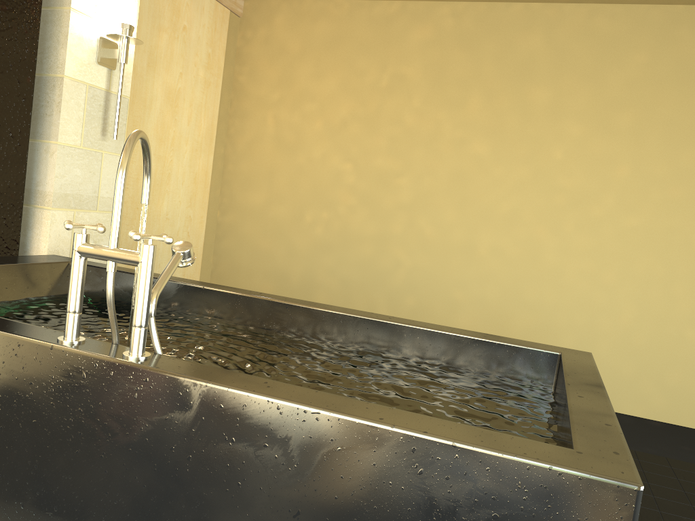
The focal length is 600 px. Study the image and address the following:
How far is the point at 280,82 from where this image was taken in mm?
4697

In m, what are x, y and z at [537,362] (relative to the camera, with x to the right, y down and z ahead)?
(0.58, 0.34, 1.85)

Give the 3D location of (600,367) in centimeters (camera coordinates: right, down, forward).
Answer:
(169, 77, 401)

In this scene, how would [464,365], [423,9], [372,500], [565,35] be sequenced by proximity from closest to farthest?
[372,500] < [464,365] < [565,35] < [423,9]

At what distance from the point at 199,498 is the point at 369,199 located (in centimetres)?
351

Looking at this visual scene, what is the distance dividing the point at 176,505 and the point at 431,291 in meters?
3.37

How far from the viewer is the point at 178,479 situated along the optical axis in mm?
1123

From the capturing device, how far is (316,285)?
464 cm

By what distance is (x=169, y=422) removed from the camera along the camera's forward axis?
1.13 m

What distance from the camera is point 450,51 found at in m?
4.28

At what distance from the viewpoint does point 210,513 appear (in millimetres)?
1104

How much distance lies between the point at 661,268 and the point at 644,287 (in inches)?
6.1

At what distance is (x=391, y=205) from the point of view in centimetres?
444

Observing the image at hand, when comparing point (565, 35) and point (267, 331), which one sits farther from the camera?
point (565, 35)

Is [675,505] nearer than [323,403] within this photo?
No

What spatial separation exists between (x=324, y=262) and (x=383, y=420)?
3.62 m

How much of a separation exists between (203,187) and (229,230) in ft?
1.41

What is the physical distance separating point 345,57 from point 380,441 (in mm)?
3948

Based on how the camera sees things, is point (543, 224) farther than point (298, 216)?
No

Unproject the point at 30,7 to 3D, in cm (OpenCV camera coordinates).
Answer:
(-136, -105, 258)

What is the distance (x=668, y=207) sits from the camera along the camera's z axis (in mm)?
3866

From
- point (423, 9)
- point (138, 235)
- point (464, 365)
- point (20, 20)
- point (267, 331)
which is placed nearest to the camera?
point (138, 235)

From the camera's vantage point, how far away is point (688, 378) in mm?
3851
